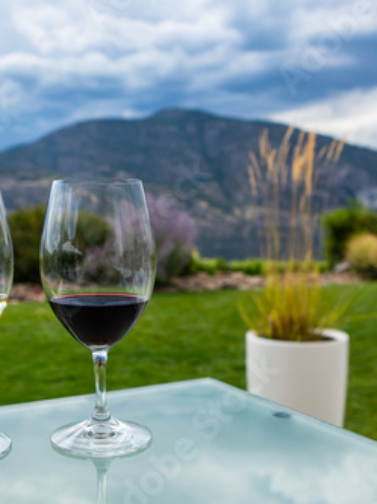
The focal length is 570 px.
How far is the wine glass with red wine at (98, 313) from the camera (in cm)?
74.5
